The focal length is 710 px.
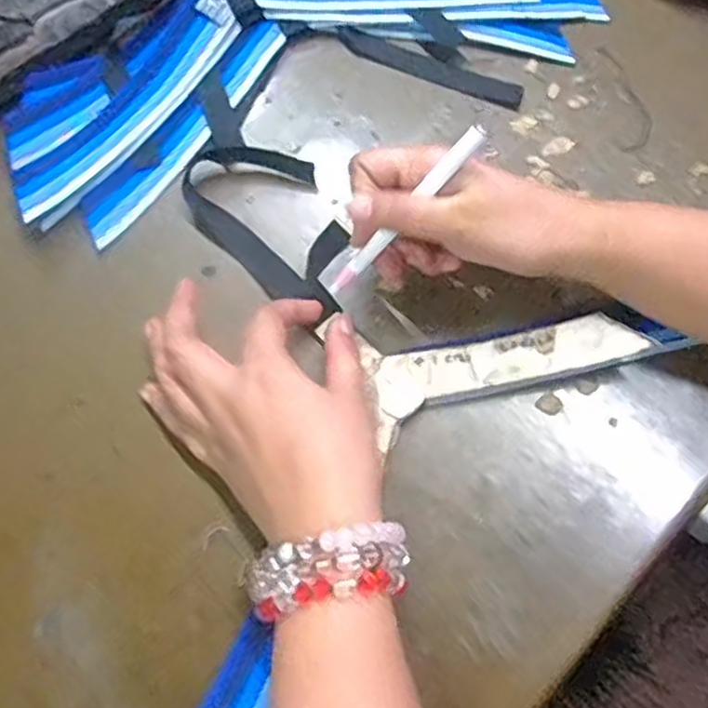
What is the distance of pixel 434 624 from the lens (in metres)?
0.340

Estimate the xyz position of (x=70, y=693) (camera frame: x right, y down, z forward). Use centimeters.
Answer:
(-12.7, 15.0, 34.8)

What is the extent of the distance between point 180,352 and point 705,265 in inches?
9.75

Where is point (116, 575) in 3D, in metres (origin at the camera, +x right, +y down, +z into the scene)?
(-0.112, 0.103, 0.360)

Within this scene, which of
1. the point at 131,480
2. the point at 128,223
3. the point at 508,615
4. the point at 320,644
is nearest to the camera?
the point at 320,644

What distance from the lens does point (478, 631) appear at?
13.31 inches

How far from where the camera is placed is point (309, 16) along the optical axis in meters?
0.455

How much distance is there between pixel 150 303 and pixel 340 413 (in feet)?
0.471

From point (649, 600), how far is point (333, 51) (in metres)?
0.393

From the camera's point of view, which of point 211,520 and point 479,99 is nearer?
point 211,520

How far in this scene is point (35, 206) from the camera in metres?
0.409

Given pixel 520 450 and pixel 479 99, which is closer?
pixel 520 450

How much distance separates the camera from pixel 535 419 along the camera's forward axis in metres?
0.365

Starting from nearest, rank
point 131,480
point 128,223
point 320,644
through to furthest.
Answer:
point 320,644 → point 131,480 → point 128,223

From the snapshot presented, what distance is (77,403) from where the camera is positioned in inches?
15.42

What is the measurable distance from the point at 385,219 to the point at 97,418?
0.615ft

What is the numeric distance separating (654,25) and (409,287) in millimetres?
263

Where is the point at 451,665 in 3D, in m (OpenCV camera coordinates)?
(0.045, 0.138, 0.334)

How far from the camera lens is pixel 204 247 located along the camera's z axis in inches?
16.30

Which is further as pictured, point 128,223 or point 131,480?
point 128,223

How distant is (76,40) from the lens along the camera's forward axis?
1.471 feet

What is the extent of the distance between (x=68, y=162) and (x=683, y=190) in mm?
368

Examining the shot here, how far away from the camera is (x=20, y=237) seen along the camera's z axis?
1.379 ft
